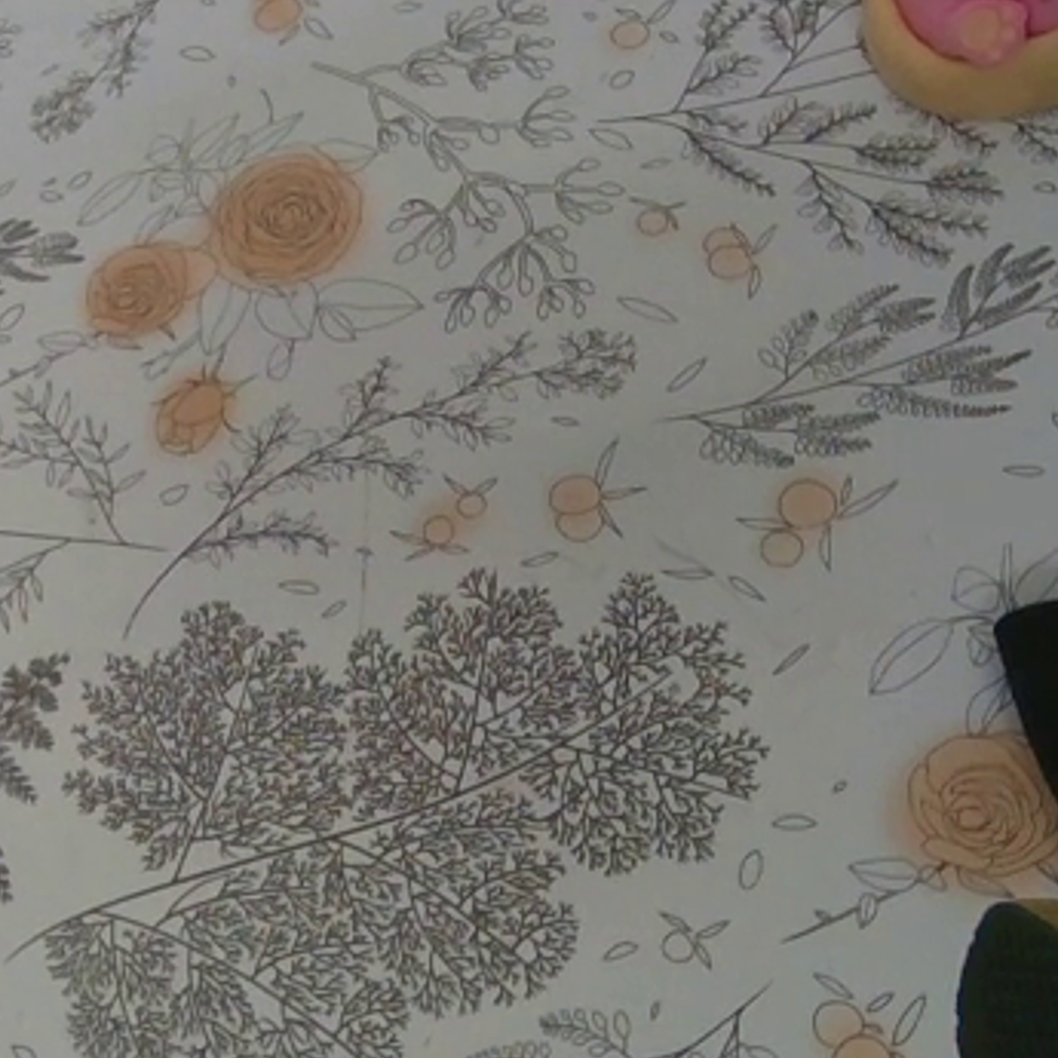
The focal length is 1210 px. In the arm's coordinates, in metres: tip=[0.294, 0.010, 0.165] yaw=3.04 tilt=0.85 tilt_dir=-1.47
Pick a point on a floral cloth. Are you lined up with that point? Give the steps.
Floral cloth: pixel (341, 449)
Going straight down, the gripper lands at: (542, 978)
Offset right in the image ~ -0.039 m
Offset up in the image ~ 0.116 m
Image right, in the arm's axes = (cos(yaw), sin(yaw)) = (cos(3.04), sin(3.04)) = (-0.995, 0.101)
Image up, in the arm's axes = (-sin(yaw), cos(yaw)) = (-0.101, -0.995)
Move = offset right * image right + offset up * image up = -0.039 * (-0.995, 0.101) + 0.116 * (-0.101, -0.995) = (0.027, -0.119) m
New position = tip + move = (0.294, 0.010) + (0.027, -0.119) = (0.321, -0.109) m
Length of the move = sqrt(0.027**2 + (-0.119)**2) = 0.122 m
Lined up (within 0.02 m)? 0.122 >= 0.02, so no
